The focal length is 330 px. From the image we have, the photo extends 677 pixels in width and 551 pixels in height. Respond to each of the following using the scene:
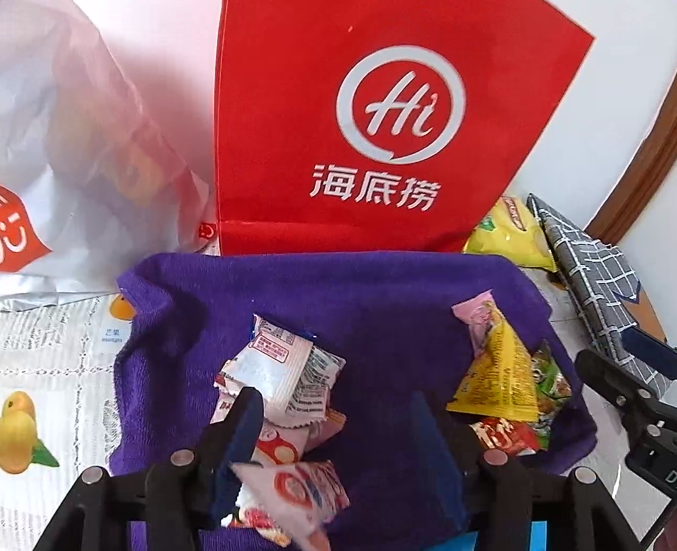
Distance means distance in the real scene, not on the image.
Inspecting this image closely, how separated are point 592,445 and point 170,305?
0.353 meters

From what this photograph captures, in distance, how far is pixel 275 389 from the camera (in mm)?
163

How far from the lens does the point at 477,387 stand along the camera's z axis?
0.205m

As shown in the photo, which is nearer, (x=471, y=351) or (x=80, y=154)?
(x=80, y=154)

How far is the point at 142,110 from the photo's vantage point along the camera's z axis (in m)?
0.179

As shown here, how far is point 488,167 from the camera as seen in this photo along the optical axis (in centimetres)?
22.3

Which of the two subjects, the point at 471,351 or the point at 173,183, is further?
the point at 471,351

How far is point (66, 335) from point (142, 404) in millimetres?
119

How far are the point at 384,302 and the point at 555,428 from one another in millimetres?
195

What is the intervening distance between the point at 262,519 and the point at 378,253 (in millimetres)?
206

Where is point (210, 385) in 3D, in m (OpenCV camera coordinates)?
(-0.084, 0.070, 0.191)

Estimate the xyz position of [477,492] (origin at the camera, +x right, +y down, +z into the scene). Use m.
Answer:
(0.035, 0.052, 0.061)

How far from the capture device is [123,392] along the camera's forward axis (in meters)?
0.146

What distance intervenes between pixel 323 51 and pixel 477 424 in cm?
25.0

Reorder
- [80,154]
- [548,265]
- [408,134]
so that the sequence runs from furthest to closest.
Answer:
[548,265], [408,134], [80,154]

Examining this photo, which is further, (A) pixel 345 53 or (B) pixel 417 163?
(B) pixel 417 163

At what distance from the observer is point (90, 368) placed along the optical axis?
177 millimetres

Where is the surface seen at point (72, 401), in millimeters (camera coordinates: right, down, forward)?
(-188, 81, 156)

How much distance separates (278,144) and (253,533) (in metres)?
0.224

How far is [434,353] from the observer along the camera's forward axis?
0.818ft

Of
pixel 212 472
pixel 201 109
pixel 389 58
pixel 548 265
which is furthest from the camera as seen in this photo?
pixel 548 265

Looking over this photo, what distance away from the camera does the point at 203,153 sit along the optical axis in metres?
0.288

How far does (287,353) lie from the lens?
7.05 inches
